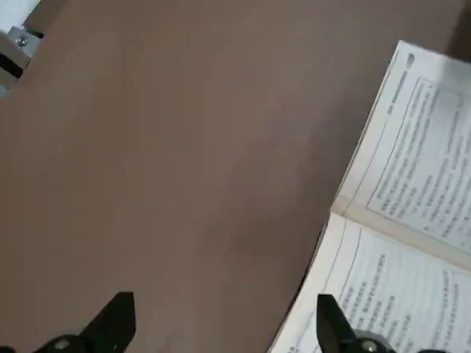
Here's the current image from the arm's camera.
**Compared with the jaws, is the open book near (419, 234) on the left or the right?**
right

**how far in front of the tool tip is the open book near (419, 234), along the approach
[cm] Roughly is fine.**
8 cm

